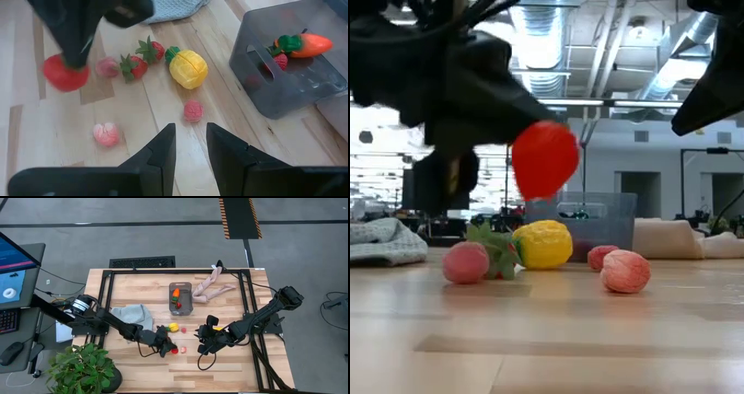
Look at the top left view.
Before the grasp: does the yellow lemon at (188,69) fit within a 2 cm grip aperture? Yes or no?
no
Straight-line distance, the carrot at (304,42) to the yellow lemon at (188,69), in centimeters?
20.3
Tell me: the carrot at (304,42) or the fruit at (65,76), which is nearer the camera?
fruit
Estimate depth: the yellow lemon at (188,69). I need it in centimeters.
23.2
